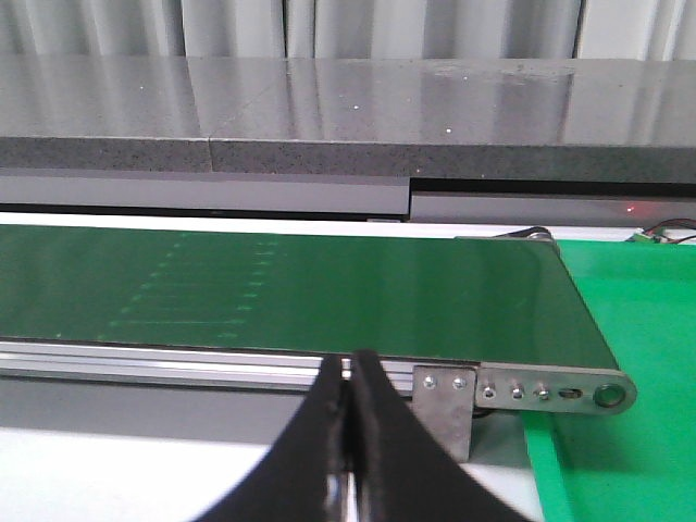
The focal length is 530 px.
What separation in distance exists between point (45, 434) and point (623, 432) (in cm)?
35.9

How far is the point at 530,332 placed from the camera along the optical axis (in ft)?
1.017

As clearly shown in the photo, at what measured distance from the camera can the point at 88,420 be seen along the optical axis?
0.351 meters

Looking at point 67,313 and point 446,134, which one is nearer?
point 67,313

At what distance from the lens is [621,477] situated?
0.971ft

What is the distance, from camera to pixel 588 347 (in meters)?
0.297

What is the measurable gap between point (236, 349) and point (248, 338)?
10 millimetres

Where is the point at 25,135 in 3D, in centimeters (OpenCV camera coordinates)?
(-36.1, -12.6, 59.3)

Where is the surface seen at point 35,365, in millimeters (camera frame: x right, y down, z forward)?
(-188, 69, 318)

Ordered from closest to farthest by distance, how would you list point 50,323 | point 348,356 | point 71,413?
1. point 348,356
2. point 50,323
3. point 71,413

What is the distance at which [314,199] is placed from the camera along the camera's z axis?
0.613 meters

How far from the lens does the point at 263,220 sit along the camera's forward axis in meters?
0.622

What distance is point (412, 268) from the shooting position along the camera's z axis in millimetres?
381

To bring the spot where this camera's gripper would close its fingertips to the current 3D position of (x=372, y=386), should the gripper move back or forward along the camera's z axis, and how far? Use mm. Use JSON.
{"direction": "back", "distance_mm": 21}

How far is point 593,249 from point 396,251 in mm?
202

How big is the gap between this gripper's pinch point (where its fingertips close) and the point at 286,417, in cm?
25.1

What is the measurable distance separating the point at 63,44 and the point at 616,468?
1286mm

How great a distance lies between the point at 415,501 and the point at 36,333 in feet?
1.062

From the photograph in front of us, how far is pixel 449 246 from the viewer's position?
407 mm

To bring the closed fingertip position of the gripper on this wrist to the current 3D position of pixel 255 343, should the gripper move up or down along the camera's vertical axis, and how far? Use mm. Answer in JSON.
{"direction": "down", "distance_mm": 22}

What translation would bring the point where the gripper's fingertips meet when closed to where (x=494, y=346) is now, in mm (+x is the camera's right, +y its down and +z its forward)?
(79, 22, 182)

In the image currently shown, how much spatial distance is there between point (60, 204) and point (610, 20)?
3.281 ft

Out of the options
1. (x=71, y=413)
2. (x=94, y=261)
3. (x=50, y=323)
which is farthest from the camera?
(x=94, y=261)

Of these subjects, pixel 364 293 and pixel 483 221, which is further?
pixel 483 221

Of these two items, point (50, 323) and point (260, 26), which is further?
point (260, 26)

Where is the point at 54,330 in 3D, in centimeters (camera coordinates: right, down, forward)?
(-17.9, 4.8, 32.4)

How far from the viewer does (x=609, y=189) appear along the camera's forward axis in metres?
0.580
